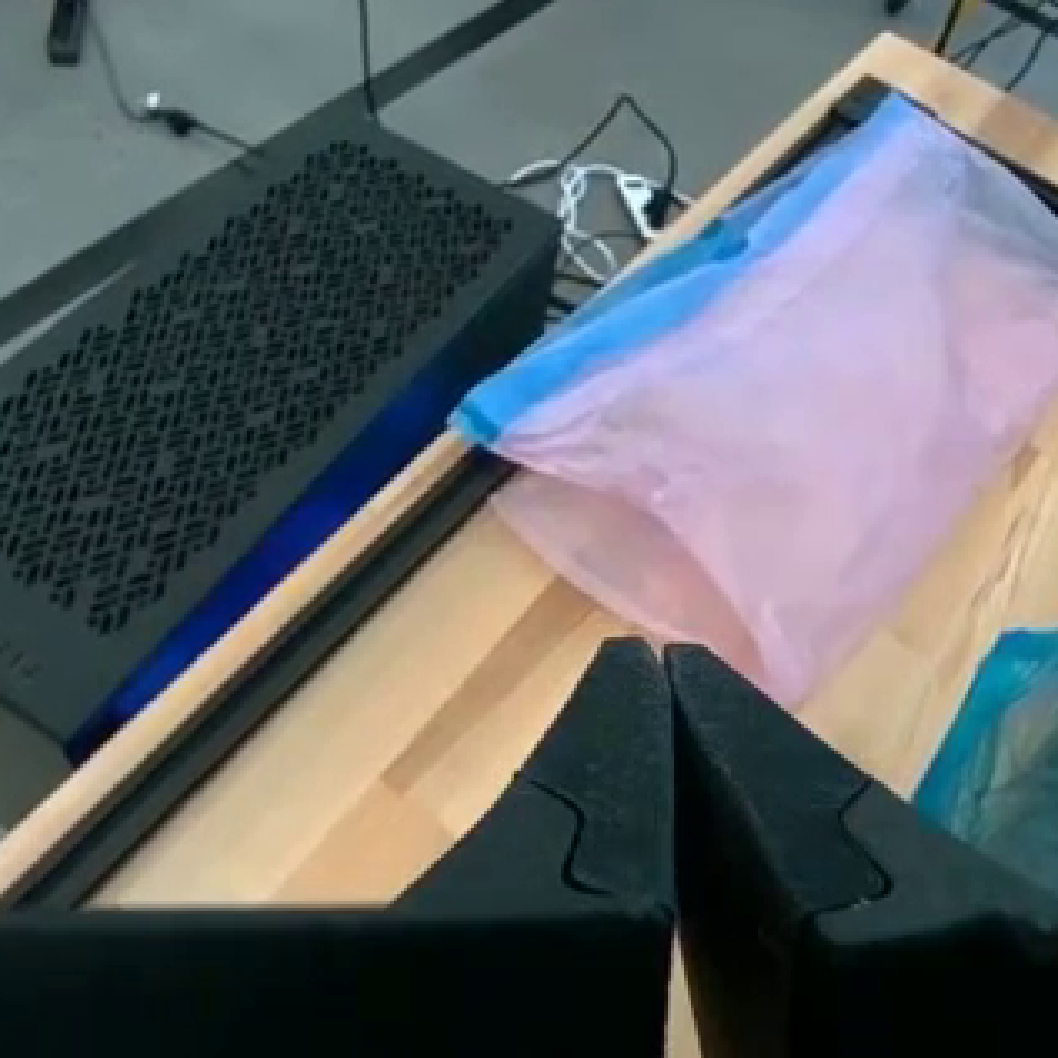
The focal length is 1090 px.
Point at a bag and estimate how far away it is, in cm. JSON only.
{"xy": [759, 418], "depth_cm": 54.6}
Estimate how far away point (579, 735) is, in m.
0.082
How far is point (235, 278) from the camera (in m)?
0.867
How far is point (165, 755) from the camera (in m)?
0.433
